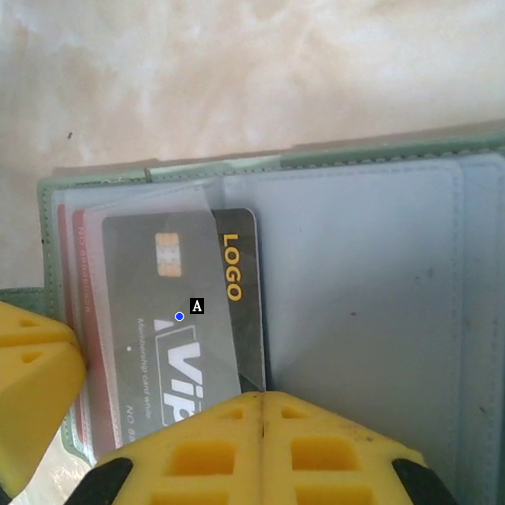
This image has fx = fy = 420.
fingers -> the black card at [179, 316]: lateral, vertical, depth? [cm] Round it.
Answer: left 2cm, then up 1cm, then forward 2cm
